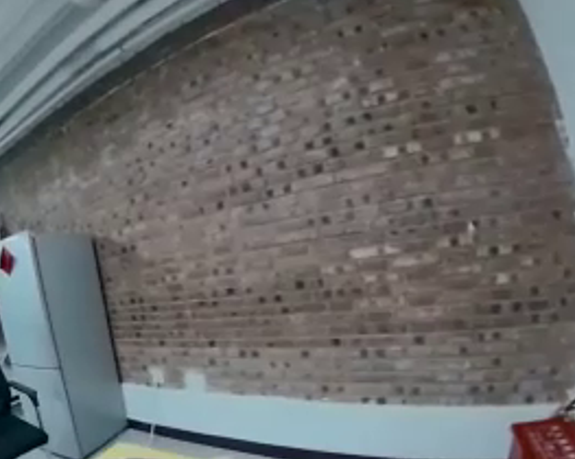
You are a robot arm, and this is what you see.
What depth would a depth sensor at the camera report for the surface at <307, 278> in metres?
approximately 1.66 m

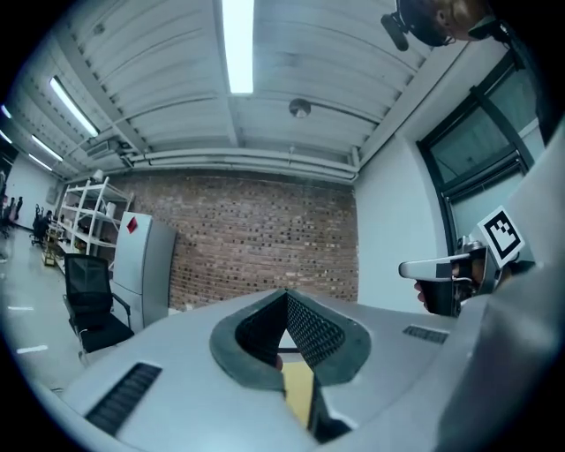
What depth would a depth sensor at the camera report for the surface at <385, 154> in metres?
approximately 1.33 m

